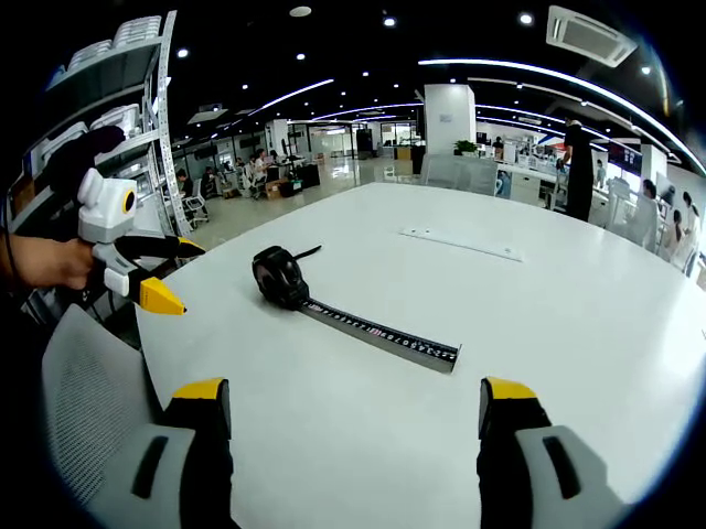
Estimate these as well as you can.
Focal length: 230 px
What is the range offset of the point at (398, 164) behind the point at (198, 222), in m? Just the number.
1.34
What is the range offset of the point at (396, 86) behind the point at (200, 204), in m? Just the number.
0.77
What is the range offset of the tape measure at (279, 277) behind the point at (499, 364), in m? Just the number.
0.09
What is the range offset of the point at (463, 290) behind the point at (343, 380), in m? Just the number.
0.11
